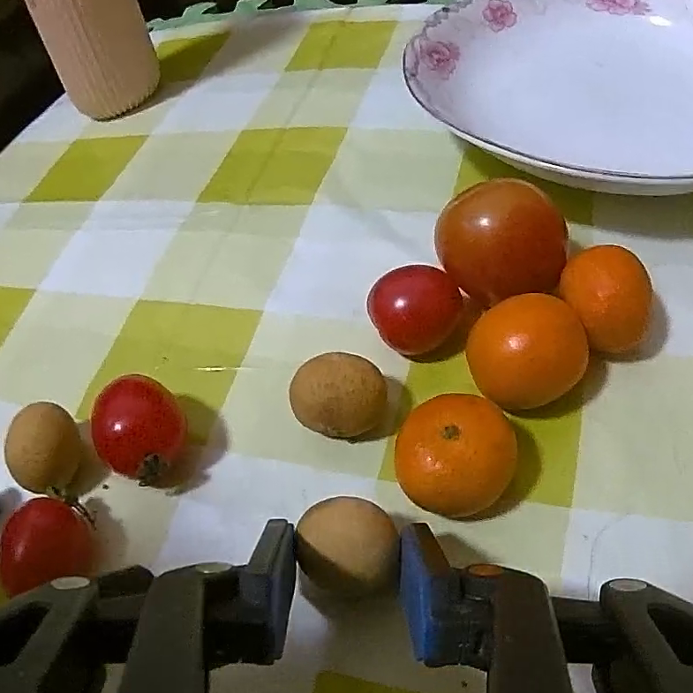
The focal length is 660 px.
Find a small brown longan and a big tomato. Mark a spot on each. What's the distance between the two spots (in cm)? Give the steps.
Small brown longan: at (344, 546), depth ≈ 13.8 cm
Big tomato: at (501, 241), depth ≈ 18.6 cm
Difference in the image plane ≈ 9.0 cm
Depth difference = 18.6 − 13.8 = 4.8 cm
Total distance = √(difference in the image plane² + depth difference²) = √(9.0² + 4.8²) = 10.2 cm
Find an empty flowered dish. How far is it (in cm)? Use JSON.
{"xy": [612, 82], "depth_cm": 26.6}
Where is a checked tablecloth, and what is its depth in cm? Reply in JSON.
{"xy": [179, 267], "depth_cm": 25.8}
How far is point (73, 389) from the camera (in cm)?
23.1
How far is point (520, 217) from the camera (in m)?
0.186
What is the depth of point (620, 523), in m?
0.165
